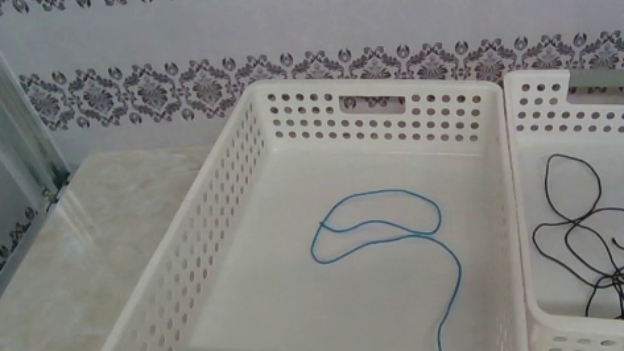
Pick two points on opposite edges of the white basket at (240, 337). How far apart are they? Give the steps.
True span ≈ 25.3 cm
Edge pixels: (149, 264), (520, 269)
Span in pixels = √((520 - 149)² + (269 - 264)²) = 371 px
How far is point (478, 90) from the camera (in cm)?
50.2
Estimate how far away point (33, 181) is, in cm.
58.6
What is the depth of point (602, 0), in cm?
49.6
